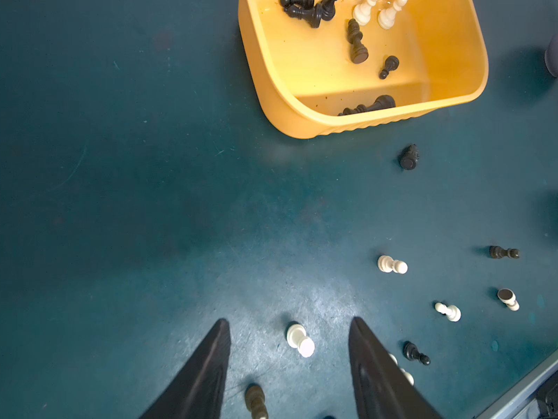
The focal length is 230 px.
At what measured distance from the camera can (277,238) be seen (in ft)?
0.685

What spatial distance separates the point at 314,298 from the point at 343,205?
87 millimetres

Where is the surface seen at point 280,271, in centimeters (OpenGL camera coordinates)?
(0.2, -5.1, -20.7)

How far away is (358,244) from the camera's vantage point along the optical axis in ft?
0.767

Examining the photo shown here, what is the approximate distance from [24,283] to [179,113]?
0.482 ft

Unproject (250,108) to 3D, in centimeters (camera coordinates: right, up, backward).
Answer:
(-2.6, 8.6, -21.2)

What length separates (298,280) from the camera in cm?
21.1

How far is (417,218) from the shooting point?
0.854ft

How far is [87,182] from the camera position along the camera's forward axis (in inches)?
6.72

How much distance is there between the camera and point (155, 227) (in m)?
0.181

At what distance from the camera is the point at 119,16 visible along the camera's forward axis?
18.6cm

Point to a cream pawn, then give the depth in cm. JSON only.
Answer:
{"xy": [299, 341], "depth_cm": 18.4}

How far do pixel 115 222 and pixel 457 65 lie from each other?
0.352 meters

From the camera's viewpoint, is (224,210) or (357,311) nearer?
(224,210)

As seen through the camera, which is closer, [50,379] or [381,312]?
[50,379]

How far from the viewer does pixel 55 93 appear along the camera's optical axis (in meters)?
0.169

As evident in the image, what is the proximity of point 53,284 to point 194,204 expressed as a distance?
0.099 metres

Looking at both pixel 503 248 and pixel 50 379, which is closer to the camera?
pixel 50 379
